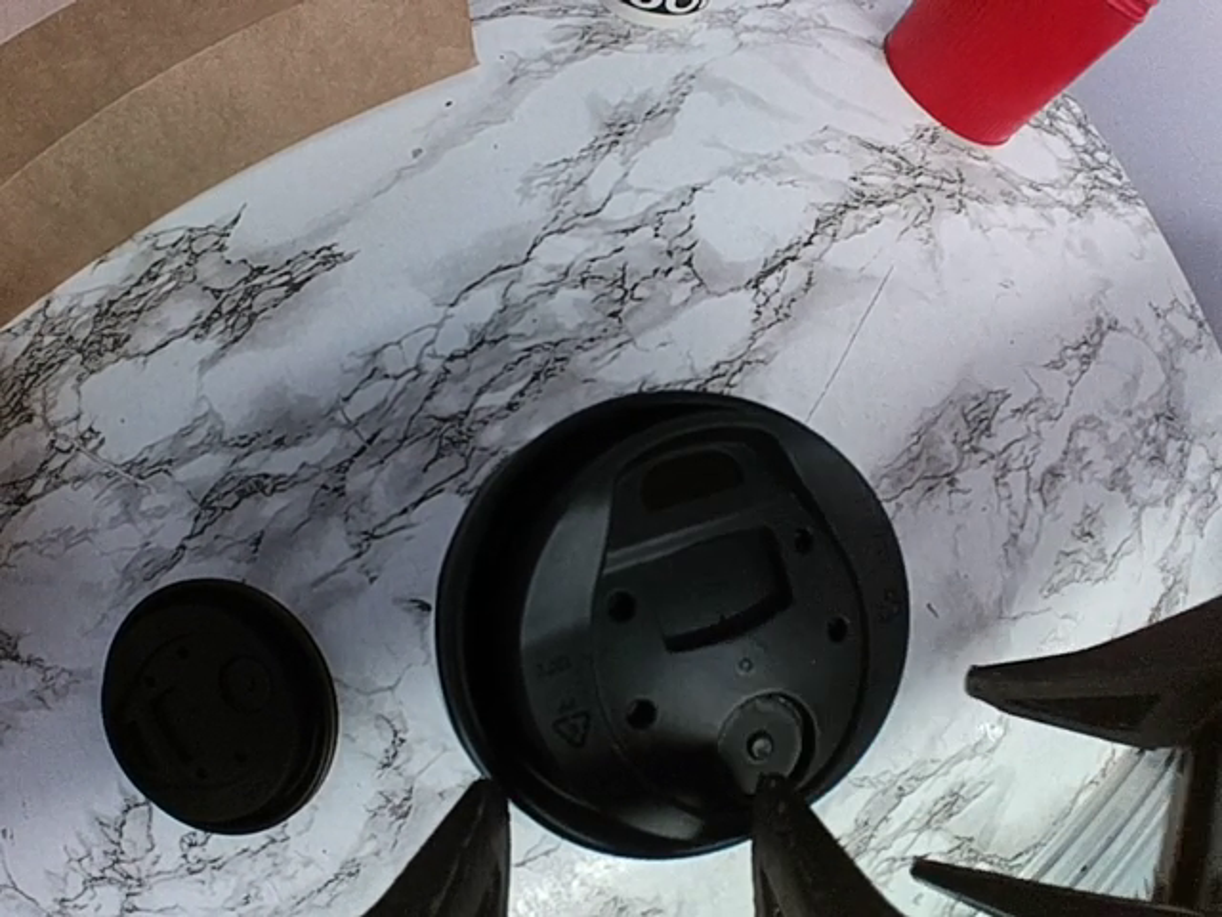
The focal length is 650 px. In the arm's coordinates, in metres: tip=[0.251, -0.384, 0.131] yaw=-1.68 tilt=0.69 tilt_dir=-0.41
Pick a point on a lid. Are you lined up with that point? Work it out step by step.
Lid: at (218, 696)
Going straight down, the gripper lands at: (628, 806)
Offset right in the picture ~ -0.108 m
Offset up in the picture ~ 0.001 m
Picture right, in the arm's axes = (cos(yaw), sin(yaw)) = (cos(-1.68), sin(-1.68)) = (-0.109, -0.994)
Picture up, in the arm's axes = (-sin(yaw), cos(yaw)) = (0.994, -0.109)
Move = offset right * picture right + offset up * picture up = -0.108 * (-0.109, -0.994) + 0.001 * (0.994, -0.109) = (0.013, 0.107) m
Target = tip + move = (0.251, -0.384) + (0.013, 0.107) = (0.264, -0.277) m
Distance to move = sqrt(0.013**2 + 0.107**2) = 0.108 m
Lined up (within 0.02 m)? 0.108 >= 0.02, so no
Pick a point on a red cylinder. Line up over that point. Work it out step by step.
Red cylinder: at (982, 65)
Going straight down, the gripper lands at: (628, 806)
Offset right in the picture ~ 0.226 m
Offset up in the picture ~ 0.312 m
Picture right, in the arm's axes = (cos(yaw), sin(yaw)) = (cos(-1.68), sin(-1.68)) = (-0.109, -0.994)
Picture up, in the arm's axes = (-sin(yaw), cos(yaw)) = (0.994, -0.109)
Move = offset right * picture right + offset up * picture up = 0.226 * (-0.109, -0.994) + 0.312 * (0.994, -0.109) = (0.285, -0.259) m
Target = tip + move = (0.251, -0.384) + (0.285, -0.259) = (0.536, -0.643) m
Distance to move = sqrt(0.285**2 + (-0.259)**2) = 0.385 m
Already lined up (within 0.02 m)? 0.385 >= 0.02, so no
